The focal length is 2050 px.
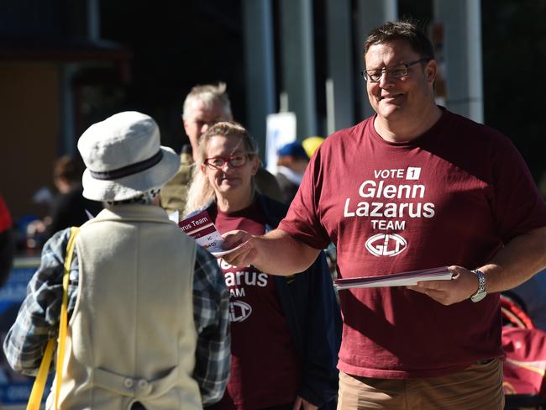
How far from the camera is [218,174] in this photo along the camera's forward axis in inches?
365

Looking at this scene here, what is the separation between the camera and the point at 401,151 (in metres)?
7.52

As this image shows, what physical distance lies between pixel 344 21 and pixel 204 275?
1795 centimetres

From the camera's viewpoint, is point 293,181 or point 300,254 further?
point 293,181

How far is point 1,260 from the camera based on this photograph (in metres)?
12.0

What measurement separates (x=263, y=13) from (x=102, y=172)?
2803 cm

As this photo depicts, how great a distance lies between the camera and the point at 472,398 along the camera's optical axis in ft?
24.0

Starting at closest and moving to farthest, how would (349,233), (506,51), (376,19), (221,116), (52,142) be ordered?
(349,233), (221,116), (376,19), (52,142), (506,51)

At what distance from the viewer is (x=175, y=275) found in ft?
20.7

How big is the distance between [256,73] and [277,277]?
26118 mm

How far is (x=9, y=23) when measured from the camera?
37250 mm

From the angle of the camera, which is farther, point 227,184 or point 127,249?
point 227,184

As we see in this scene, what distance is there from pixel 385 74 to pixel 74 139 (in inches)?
1287

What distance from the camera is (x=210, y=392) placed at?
6.61 m

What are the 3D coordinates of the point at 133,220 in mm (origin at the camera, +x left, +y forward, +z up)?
(433, 6379, -48)

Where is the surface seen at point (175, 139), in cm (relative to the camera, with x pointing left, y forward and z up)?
(254, 5362, 173)

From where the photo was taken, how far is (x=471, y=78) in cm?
1503

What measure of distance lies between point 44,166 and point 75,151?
61.6 inches

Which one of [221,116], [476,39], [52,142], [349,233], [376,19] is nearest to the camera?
[349,233]

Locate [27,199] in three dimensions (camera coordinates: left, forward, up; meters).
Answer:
(4.51, 37.56, 0.10)

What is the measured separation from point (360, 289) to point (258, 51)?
2713cm

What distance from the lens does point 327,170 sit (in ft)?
26.0

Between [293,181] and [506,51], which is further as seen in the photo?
[506,51]
